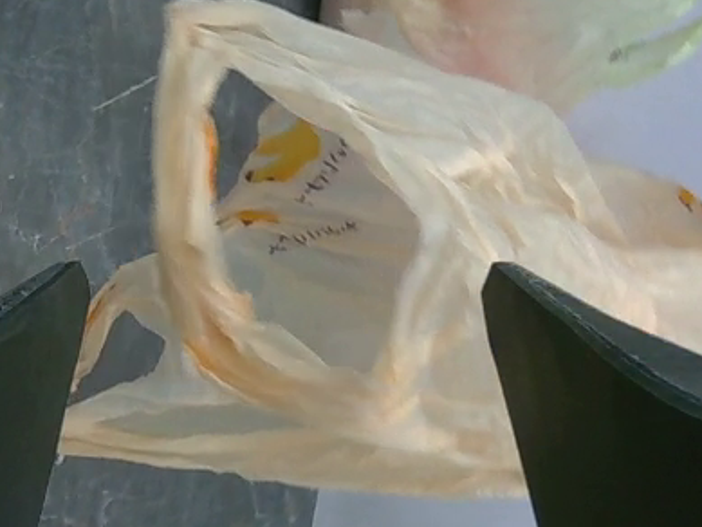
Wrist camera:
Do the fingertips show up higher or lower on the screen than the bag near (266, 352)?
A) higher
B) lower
A)
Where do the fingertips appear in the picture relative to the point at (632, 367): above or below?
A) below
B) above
B)
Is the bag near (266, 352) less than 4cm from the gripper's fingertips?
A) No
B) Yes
B)
